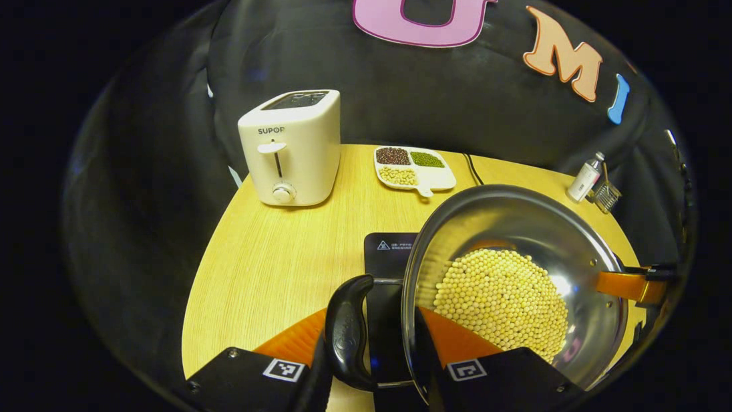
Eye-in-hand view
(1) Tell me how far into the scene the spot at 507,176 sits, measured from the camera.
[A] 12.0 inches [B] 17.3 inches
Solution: B
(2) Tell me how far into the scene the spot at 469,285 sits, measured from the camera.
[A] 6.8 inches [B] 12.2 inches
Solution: A
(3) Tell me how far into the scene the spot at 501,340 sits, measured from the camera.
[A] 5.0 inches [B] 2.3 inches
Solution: A
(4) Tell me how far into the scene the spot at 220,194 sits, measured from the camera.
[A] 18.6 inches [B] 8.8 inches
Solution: A
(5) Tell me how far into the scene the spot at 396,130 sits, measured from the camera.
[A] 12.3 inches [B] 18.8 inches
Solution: B
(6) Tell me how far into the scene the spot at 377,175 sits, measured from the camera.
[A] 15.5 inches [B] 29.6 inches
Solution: A
